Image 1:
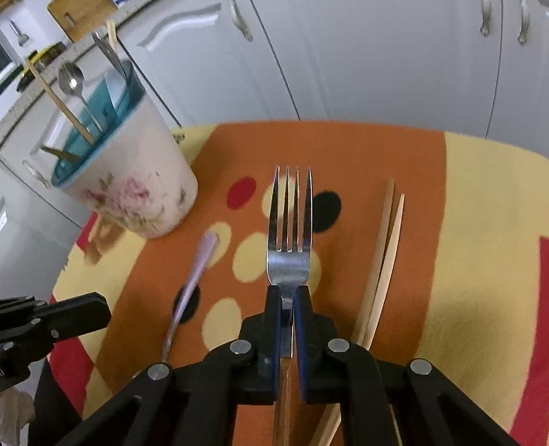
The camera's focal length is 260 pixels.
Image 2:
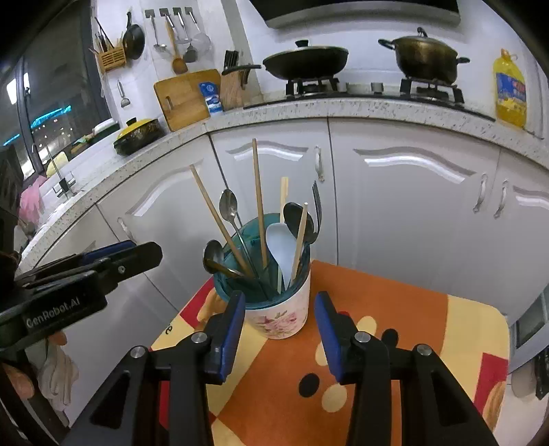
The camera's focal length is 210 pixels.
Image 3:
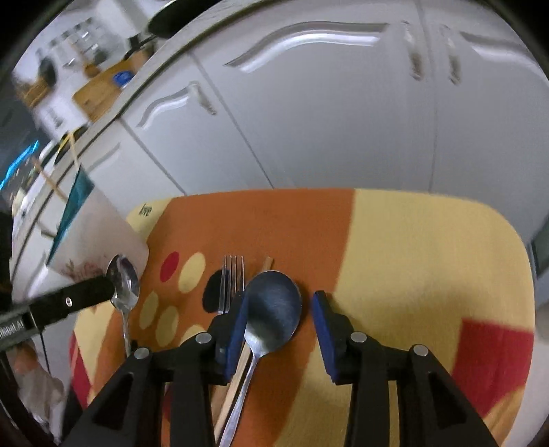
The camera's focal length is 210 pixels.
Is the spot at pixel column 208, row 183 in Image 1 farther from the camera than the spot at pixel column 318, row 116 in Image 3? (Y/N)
N
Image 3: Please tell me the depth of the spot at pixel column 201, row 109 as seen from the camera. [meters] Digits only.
0.435
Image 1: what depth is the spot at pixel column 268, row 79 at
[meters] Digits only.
0.547
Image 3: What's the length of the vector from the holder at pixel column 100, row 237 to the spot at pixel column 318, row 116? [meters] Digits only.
0.423
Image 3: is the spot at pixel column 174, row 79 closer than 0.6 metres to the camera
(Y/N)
Y
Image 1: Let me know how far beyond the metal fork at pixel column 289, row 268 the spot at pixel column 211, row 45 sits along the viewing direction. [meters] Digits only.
0.365
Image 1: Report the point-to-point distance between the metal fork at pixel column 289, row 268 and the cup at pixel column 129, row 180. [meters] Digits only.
0.143
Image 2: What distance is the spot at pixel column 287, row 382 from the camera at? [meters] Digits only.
0.240
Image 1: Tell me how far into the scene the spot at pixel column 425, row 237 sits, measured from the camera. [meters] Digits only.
0.157
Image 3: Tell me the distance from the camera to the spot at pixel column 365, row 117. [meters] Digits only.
0.328
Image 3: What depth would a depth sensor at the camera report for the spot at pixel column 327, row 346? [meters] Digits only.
0.081
